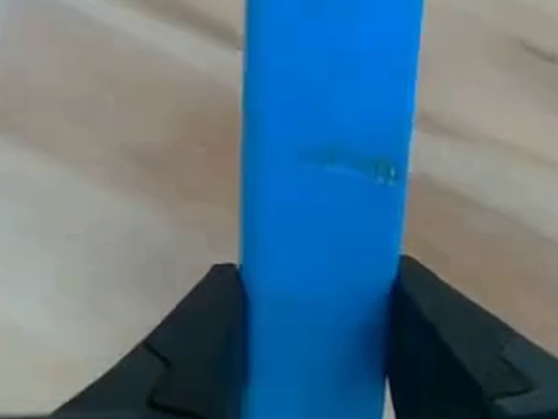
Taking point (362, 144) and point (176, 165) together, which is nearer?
point (362, 144)

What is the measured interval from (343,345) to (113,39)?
0.315ft

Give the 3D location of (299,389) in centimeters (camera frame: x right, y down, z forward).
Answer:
(0.3, 2.7, 9.6)

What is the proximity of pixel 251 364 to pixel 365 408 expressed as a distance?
0.019 m

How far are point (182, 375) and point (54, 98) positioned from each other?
0.351ft

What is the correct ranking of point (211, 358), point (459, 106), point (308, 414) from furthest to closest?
point (459, 106) → point (308, 414) → point (211, 358)

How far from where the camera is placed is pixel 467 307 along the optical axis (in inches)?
3.41

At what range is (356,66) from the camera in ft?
0.282

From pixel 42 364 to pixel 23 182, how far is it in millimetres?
50

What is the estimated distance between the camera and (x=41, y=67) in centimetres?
15.1

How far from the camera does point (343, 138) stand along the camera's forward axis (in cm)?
8.8

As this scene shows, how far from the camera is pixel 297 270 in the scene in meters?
0.092

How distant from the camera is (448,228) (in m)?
0.153

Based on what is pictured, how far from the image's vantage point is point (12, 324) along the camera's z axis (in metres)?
0.164

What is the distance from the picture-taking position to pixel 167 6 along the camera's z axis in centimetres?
14.6

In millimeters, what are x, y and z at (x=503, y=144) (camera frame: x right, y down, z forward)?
(53, -16, 149)

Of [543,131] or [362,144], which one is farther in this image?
[543,131]

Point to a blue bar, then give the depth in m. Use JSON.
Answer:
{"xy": [333, 163], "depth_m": 0.089}
